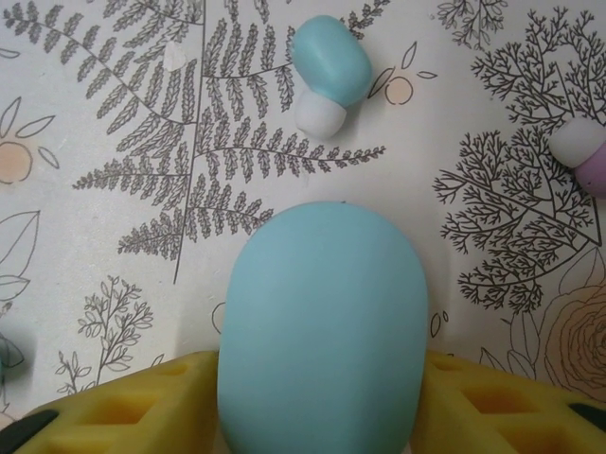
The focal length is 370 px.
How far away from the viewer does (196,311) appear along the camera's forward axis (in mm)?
94

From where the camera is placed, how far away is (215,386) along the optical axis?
0.285ft

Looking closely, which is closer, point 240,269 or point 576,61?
point 240,269

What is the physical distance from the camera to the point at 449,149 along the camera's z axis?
0.315 feet

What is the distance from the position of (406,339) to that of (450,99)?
6.2cm

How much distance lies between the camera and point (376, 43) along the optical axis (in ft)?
0.311

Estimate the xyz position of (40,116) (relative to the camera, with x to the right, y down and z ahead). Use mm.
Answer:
(-67, -28, 92)

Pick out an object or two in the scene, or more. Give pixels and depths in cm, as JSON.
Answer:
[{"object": "purple earbud", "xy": [588, 160], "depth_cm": 8.9}, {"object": "blue earbud", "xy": [331, 65], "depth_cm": 8.4}]

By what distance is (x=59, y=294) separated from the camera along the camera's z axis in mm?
92

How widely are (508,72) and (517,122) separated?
13 millimetres

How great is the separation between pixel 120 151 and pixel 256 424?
0.071 metres

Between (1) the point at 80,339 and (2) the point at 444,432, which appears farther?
(1) the point at 80,339

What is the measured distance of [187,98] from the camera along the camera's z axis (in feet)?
0.305

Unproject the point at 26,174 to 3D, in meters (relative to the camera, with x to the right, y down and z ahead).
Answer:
(-0.070, -0.013, 0.092)

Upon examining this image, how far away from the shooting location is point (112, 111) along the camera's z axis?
92 millimetres

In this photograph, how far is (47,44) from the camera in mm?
91

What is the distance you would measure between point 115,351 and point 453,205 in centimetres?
9.4

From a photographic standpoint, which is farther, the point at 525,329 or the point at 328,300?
the point at 525,329
